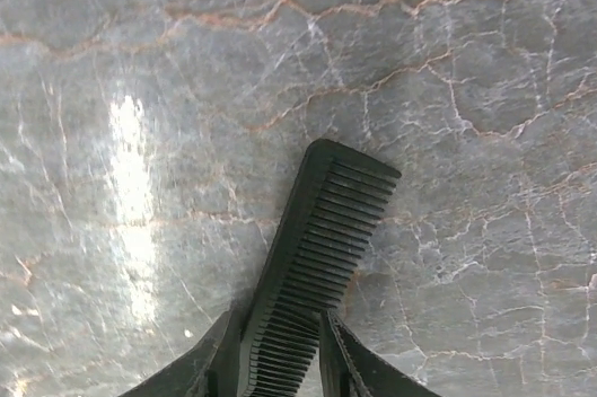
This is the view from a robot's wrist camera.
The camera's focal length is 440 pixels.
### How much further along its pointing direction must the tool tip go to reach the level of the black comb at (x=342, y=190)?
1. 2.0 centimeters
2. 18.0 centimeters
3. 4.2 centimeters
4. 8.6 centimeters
1

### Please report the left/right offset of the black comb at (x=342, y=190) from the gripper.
right 1.9 centimeters

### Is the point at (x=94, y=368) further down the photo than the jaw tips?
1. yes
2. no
1

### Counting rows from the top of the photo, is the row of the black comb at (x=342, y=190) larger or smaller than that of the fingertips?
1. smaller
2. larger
1

